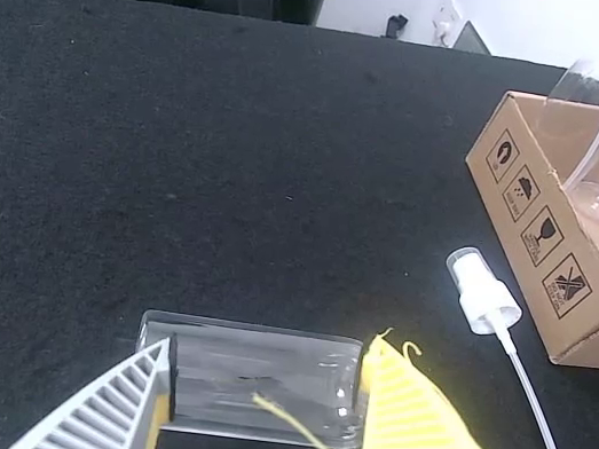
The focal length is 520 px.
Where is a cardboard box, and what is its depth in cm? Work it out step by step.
Location: (517, 166)
Opposite edges: (535, 97), (541, 335)
Size in the image = √((541 - 535)² + (335 - 97)²) = 238 px
True size ≈ 13.5 cm
Distance from the camera = focal length · true size / size in the image = 520 · 13.5 / 238 = 29.5 cm
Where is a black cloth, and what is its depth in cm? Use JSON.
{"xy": [100, 158], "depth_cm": 28.7}
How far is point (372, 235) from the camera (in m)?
0.29
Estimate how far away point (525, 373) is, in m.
0.25
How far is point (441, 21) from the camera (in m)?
1.23
